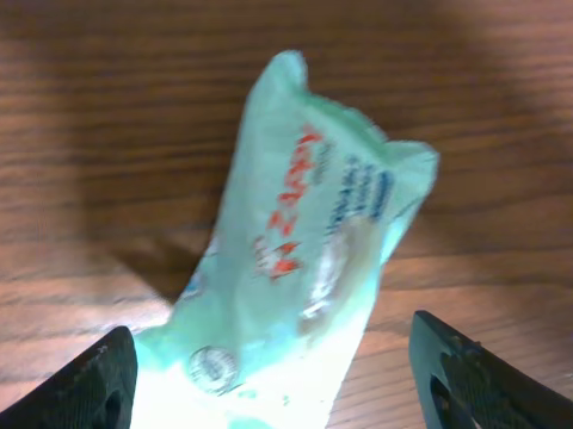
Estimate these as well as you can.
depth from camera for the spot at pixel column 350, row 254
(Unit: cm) 10.9 centimetres
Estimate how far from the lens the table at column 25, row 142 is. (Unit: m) 0.123 metres
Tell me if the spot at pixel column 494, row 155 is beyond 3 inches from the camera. yes
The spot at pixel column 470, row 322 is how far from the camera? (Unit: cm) 17.4 centimetres
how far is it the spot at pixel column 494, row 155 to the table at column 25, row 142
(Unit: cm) 18.3 centimetres
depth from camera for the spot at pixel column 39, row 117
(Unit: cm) 12.3 centimetres
